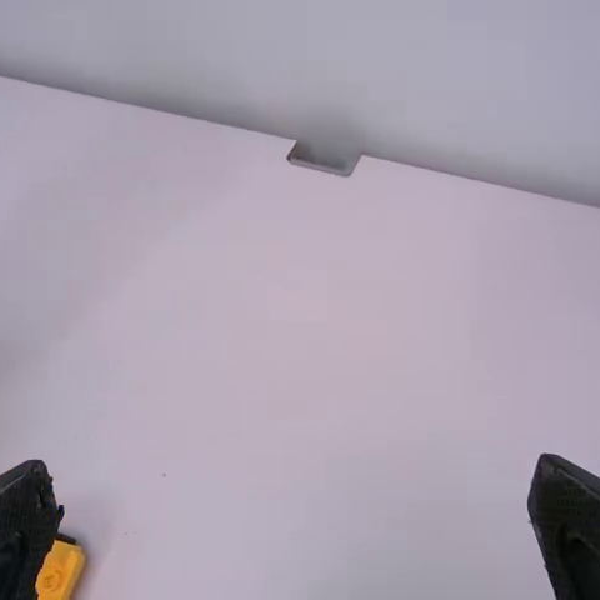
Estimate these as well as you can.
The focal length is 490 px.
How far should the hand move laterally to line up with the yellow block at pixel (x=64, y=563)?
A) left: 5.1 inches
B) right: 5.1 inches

A

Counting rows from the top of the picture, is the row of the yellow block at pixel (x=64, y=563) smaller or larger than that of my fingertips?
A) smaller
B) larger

B

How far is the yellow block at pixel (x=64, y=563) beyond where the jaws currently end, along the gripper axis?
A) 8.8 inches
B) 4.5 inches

B

